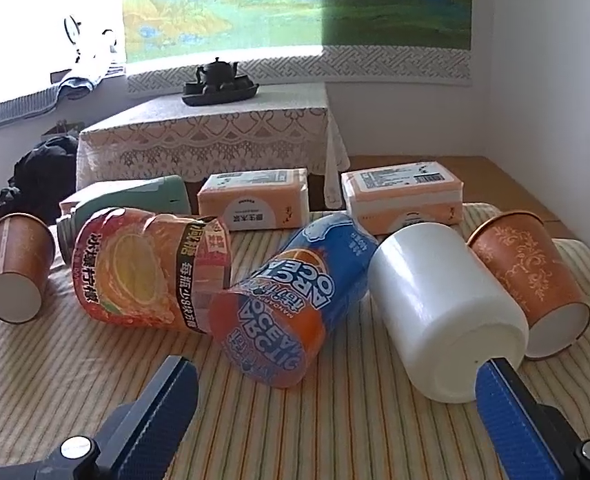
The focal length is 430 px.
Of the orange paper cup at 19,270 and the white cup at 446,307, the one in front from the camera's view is the white cup.
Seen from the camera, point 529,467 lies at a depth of 69 mm.
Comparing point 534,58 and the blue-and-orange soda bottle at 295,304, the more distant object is point 534,58.
